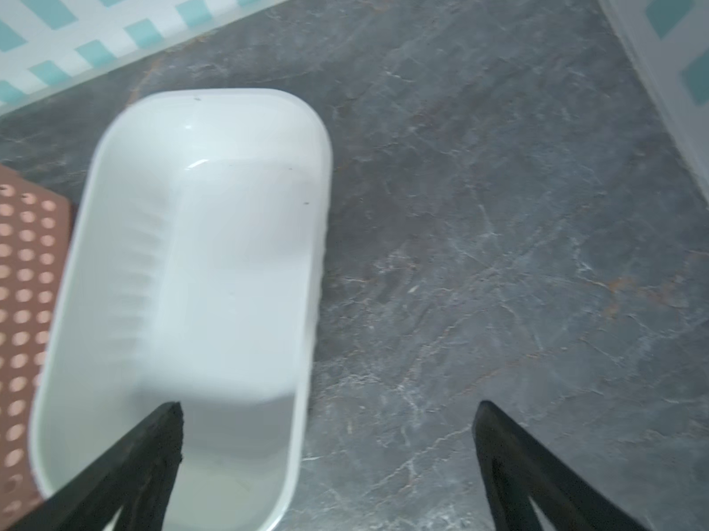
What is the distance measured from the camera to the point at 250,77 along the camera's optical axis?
0.258m

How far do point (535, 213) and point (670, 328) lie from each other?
0.100 meters

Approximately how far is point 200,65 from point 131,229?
165 millimetres

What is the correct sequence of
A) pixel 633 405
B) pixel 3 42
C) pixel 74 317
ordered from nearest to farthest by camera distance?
1. pixel 74 317
2. pixel 633 405
3. pixel 3 42

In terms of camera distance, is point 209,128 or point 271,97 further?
point 209,128

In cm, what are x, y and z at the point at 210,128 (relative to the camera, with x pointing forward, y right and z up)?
(21.3, -10.9, 9.7)

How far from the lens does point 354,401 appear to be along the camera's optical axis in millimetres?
211

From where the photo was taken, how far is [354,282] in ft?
0.729

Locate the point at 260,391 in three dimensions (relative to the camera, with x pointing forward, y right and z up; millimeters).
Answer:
(213, -69, -85)

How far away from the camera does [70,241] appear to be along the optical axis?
24.7cm

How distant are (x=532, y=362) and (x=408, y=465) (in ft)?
0.338

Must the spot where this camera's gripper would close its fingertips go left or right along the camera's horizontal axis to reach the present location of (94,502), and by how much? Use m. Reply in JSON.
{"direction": "left", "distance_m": 0.044}

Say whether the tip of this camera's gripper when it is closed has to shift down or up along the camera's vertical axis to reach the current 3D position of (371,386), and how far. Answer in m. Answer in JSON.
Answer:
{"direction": "down", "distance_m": 0.031}

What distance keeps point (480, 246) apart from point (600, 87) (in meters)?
0.144

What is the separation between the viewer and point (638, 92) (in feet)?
0.756

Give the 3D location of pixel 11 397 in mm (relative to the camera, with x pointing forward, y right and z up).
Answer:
(189, -240, -87)

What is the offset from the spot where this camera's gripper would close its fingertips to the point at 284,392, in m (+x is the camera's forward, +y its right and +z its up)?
(0.116, -0.041, -0.038)

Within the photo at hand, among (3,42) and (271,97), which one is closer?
(271,97)

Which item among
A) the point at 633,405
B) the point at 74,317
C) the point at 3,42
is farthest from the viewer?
the point at 3,42

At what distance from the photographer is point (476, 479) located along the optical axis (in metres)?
0.201

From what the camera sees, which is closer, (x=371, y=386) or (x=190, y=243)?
(x=371, y=386)

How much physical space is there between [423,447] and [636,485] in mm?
121

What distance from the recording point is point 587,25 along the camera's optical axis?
0.788 feet

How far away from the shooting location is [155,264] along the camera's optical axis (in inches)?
9.15

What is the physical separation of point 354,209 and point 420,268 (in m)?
0.065

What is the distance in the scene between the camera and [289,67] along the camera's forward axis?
0.257m

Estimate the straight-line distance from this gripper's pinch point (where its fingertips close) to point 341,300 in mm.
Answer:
127
